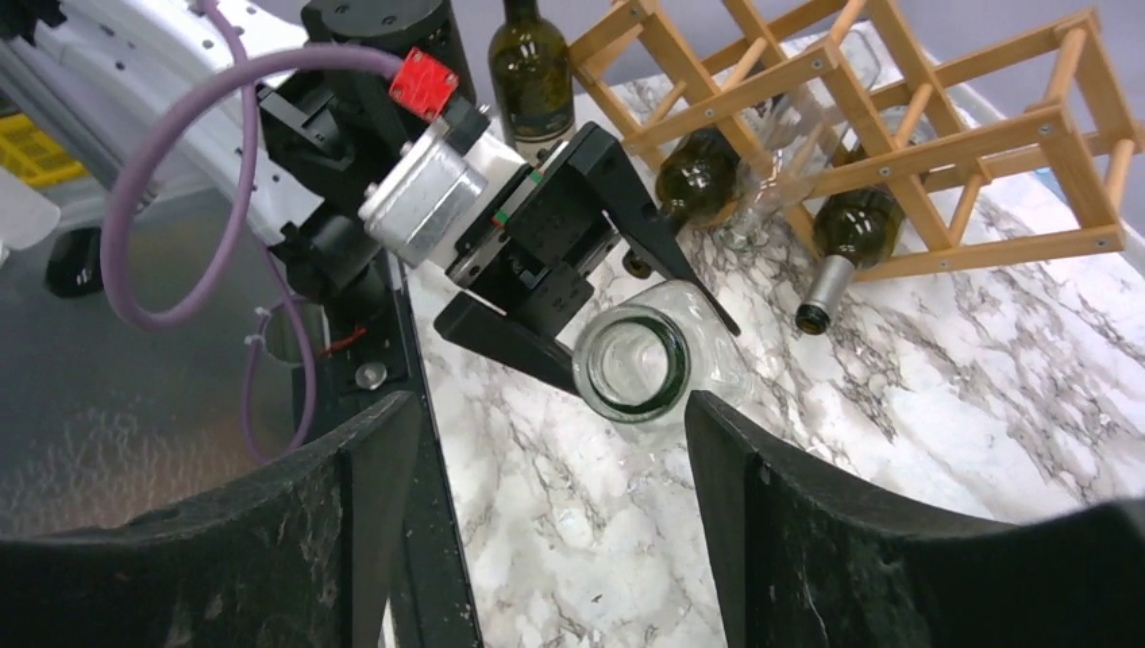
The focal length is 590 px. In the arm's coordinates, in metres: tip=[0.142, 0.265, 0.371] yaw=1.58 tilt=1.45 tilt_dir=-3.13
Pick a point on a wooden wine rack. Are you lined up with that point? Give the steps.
Wooden wine rack: at (1036, 141)
Going straight down, the gripper lands at: (592, 605)
Gap right in the picture ≈ 0.306 m
Gap up in the picture ≈ 0.246 m
Picture right, in the arm's axes = (cos(yaw), sin(yaw)) = (cos(1.58), sin(1.58)) = (-0.009, 1.000)
Picture up, in the arm's axes = (-sin(yaw), cos(yaw)) = (-1.000, -0.009)
Move = gap right × picture right + gap up × picture up = 0.306 × (-0.009, 1.000) + 0.246 × (-1.000, -0.009) = (-0.249, 0.304) m
Target = tip + move = (0.142, 0.265) + (-0.249, 0.304) = (-0.107, 0.569) m
Distance to move = √((-0.249)² + 0.304²) = 0.393 m
Lined up (within 0.02 m)? 0.393 ≥ 0.02, so no
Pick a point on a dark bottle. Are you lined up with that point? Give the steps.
Dark bottle: at (697, 176)
Going straight down, the gripper lands at: (592, 605)
Gap right in the picture ≈ 0.108 m
Gap up in the picture ≈ 0.346 m
Picture right, in the arm's axes = (cos(yaw), sin(yaw)) = (cos(1.58), sin(1.58)) = (-0.009, 1.000)
Picture up, in the arm's axes = (-sin(yaw), cos(yaw)) = (-1.000, -0.009)
Move = gap right × picture right + gap up × picture up = 0.108 × (-0.009, 1.000) + 0.346 × (-1.000, -0.009) = (-0.347, 0.105) m
Target = tip + move = (0.142, 0.265) + (-0.347, 0.105) = (-0.205, 0.370) m
Distance to move = √((-0.347)² + 0.105²) = 0.363 m
Lined up (within 0.02 m)? 0.363 ≥ 0.02, so no
